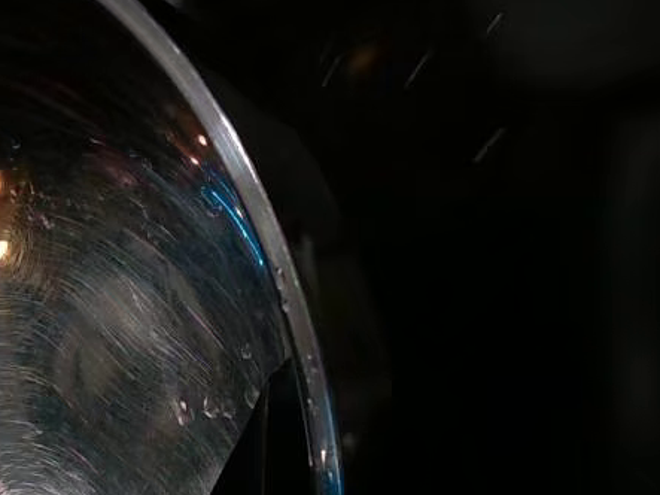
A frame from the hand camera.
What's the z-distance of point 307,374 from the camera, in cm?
approximately 7.1 cm

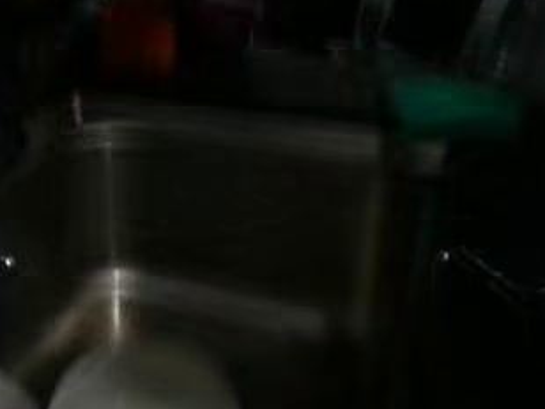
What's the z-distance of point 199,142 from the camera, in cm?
approximately 67.4 cm

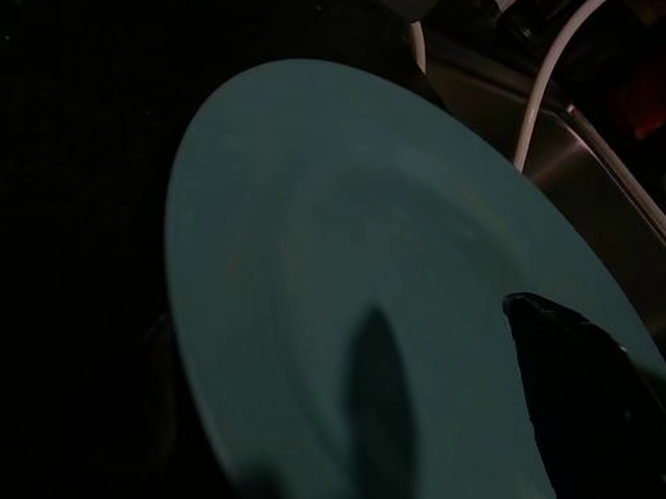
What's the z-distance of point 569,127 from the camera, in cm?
approximately 65.5 cm

